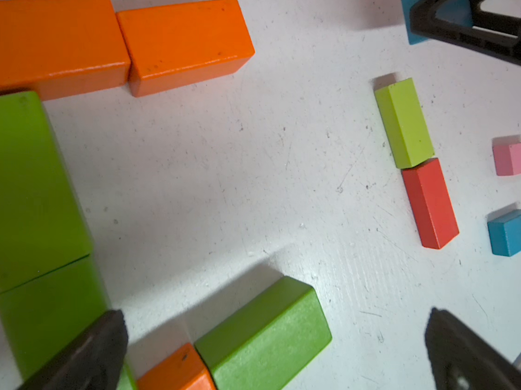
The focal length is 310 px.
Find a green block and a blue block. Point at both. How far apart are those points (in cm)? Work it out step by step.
Green block: at (257, 349), depth ≈ 14.0 cm
Blue block: at (511, 229), depth ≈ 28.2 cm
Gap across the image ≈ 22.4 cm
Depth gap = 28.2 - 14.0 = 14.2 cm
Straight-line distance = √(gap across the image² + depth gap²) = √(22.4² + 14.2²) = 26.5 cm
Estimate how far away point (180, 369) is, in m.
0.14
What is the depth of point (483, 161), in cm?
29.8
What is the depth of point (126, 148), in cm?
14.8
